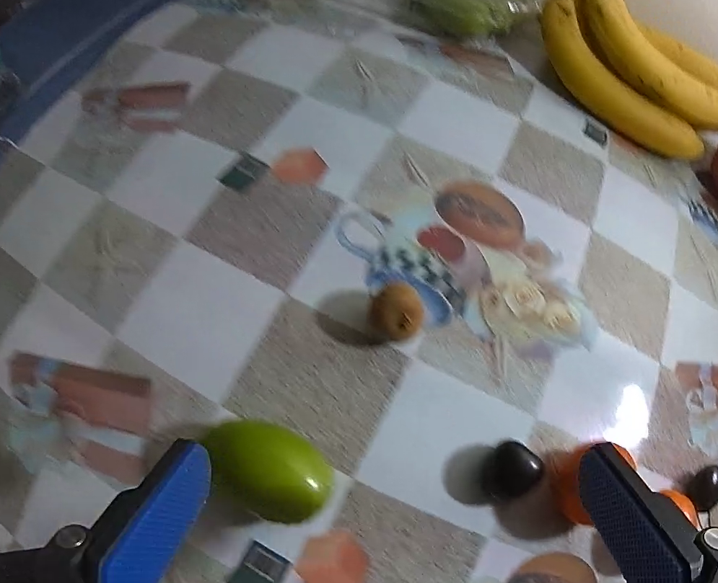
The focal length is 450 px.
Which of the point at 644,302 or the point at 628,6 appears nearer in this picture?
the point at 644,302

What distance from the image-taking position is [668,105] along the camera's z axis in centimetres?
24.7

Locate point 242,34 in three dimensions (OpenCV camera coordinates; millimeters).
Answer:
(-91, -195, 288)

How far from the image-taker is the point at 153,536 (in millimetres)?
75

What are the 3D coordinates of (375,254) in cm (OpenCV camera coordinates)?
(0.8, -1.9, 22.0)

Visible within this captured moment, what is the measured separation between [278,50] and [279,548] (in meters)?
0.30

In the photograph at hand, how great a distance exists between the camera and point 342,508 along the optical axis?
0.17 meters

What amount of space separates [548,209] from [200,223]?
0.641ft

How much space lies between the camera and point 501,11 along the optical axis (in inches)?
10.83

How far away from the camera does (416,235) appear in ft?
0.74

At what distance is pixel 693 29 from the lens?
26.7cm

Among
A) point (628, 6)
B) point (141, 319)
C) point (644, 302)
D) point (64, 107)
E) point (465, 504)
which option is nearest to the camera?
point (465, 504)

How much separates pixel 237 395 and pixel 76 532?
0.404ft

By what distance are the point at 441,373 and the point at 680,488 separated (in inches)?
6.04

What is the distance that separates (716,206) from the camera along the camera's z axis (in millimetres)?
263

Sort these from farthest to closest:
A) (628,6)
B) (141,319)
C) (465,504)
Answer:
1. (628,6)
2. (141,319)
3. (465,504)

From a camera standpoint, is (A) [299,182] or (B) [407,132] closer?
(A) [299,182]

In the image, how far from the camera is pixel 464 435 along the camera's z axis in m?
0.19

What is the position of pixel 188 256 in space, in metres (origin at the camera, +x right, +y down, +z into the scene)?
(-0.087, -0.018, 0.214)

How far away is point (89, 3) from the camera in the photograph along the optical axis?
0.33 m

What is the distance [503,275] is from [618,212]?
10.3cm

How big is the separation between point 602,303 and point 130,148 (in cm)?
29.6

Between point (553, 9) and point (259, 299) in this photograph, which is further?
point (553, 9)
